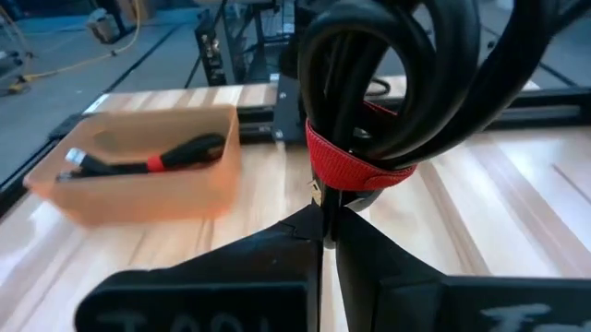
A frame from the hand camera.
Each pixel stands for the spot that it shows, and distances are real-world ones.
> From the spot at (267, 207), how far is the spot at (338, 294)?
Roughly 0.116 m
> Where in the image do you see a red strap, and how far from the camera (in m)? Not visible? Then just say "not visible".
(355, 165), 0.086 m
